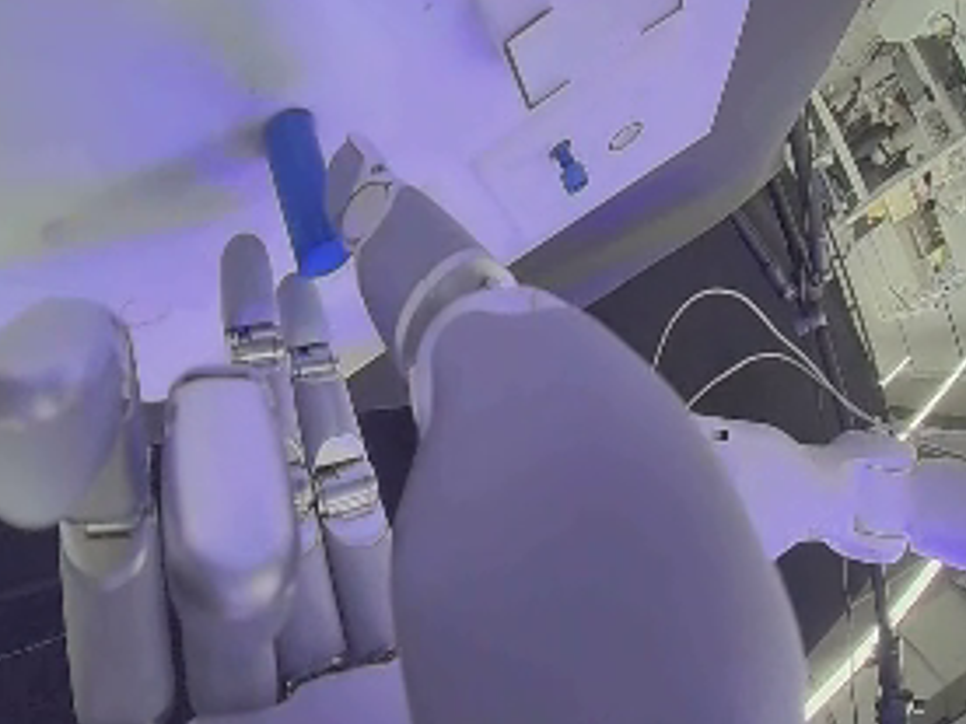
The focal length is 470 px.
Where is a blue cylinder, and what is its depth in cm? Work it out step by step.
Location: (292, 145)
Endpoints: (284, 110), (324, 273)
Span in pixels = √((324 − 284)² + (273 − 110)²) = 168 px
Actual span ≈ 4.4 cm
Distance from the camera = focal length × actual span ÷ span in pixels = 470 × 4.4 ÷ 168 = 12.3 cm
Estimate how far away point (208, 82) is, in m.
0.115
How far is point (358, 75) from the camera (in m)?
0.140
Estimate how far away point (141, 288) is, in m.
0.175
